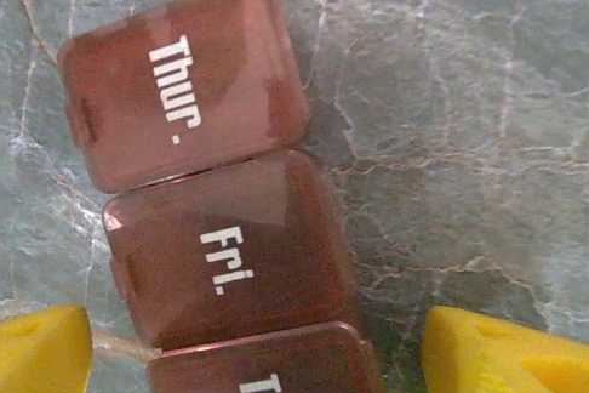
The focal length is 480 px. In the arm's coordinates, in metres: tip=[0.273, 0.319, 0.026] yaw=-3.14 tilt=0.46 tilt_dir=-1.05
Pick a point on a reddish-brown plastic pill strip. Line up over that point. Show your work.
Reddish-brown plastic pill strip: pixel (215, 252)
Spot straight below the gripper: (257, 329)
Gap right in the image ≈ -0.004 m
Gap up in the image ≈ 0.019 m
Image right, in the arm's axes = (cos(yaw), sin(yaw)) = (cos(-3.14), sin(-3.14)) = (-1.000, -0.002)
Image up, in the arm's axes = (-sin(yaw), cos(yaw)) = (0.002, -1.000)
Move = gap right × image right + gap up × image up = -0.004 × (-1.000, -0.002) + 0.019 × (0.002, -1.000) = (0.004, -0.019) m
Target = tip + move = (0.273, 0.319) + (0.004, -0.019) = (0.277, 0.300) m
Length of the move = √(0.004² + (-0.019)²) = 0.019 m
Lined up to begin with (within 0.02 m)? 0.019 < 0.02, so yes
